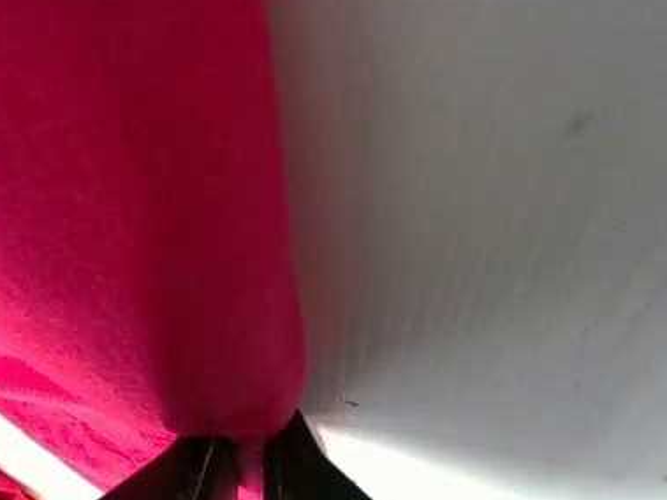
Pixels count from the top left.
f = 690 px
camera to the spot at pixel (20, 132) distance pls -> Roughly 0.086 m.
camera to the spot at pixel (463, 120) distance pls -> Roughly 0.069 m.
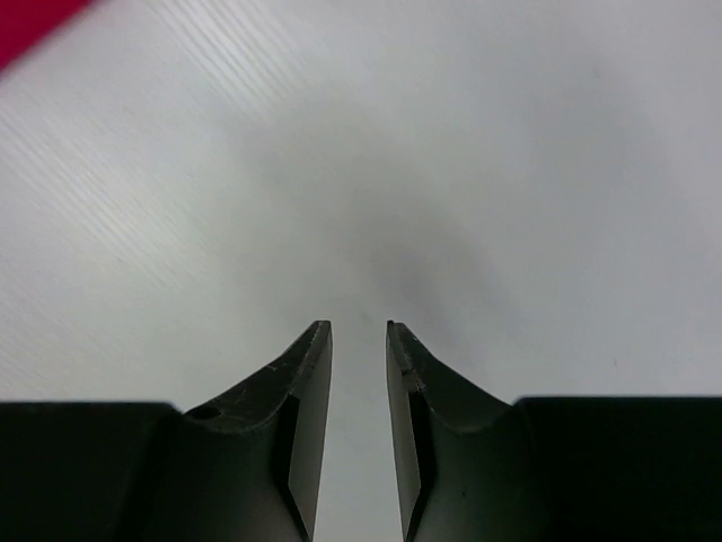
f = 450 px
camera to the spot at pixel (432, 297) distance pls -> Roughly 0.251 m.
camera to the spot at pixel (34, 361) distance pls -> Roughly 0.229 m.
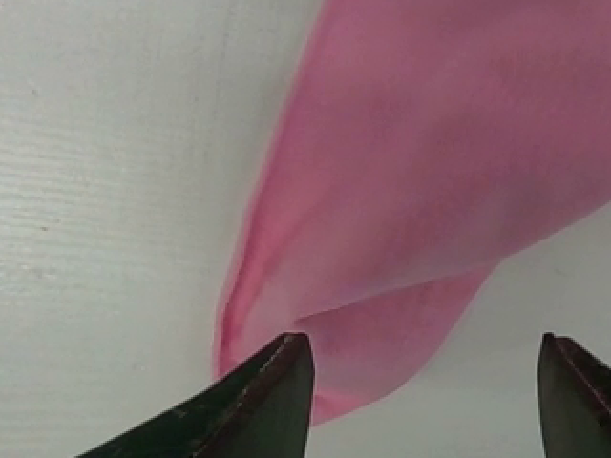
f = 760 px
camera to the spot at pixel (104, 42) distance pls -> Roughly 0.202 m.
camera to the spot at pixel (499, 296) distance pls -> Roughly 0.246 m.
